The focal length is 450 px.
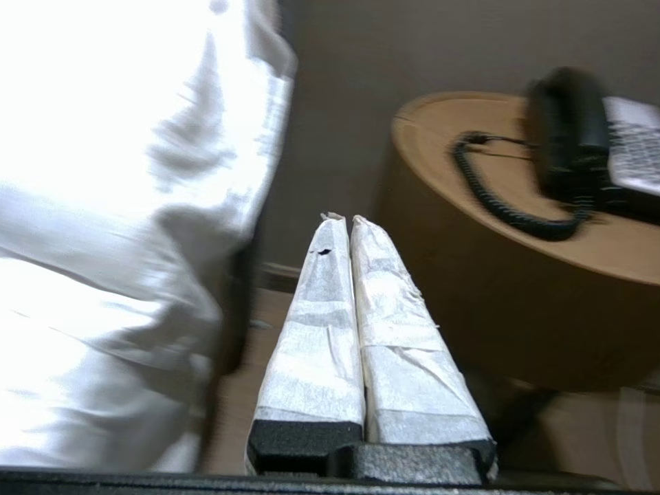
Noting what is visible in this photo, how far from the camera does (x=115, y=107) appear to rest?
0.304m

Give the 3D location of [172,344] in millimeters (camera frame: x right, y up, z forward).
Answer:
(-112, -69, 309)

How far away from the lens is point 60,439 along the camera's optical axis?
8.87 inches

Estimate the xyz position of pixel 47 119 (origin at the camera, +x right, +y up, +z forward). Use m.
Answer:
(-0.187, 0.085, 0.284)

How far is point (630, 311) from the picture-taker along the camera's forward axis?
37.2cm

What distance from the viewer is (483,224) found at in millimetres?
384

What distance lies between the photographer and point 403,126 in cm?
51.9

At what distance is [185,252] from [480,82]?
2.021 ft

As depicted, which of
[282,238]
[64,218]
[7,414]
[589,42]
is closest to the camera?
[7,414]

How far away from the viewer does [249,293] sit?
0.745 m

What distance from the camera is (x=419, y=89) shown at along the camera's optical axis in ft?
2.488

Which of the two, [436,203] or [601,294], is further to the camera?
[436,203]

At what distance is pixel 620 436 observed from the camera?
0.934 m

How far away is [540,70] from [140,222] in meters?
0.697

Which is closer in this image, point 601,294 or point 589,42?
point 601,294

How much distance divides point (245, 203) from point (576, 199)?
1.017 feet

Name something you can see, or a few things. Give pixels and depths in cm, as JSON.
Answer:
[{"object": "white bedding", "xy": [38, 207], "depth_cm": 26.1}]

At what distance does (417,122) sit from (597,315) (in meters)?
0.286
